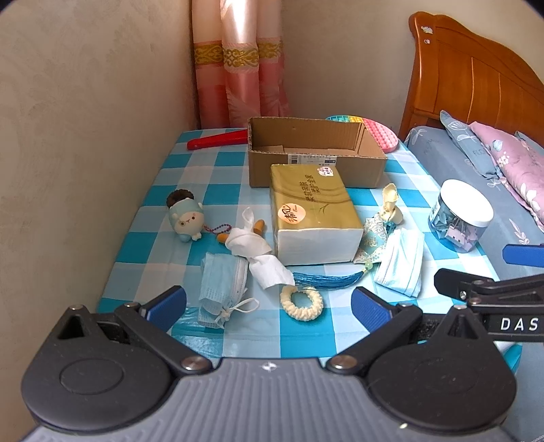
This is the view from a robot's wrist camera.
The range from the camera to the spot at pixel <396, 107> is 1.15 m.
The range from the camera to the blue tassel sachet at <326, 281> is 0.28 m.
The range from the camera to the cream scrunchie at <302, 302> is 0.27 m.
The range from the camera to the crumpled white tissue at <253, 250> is 0.28 m.
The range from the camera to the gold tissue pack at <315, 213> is 0.28 m.
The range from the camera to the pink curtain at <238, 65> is 0.52 m.
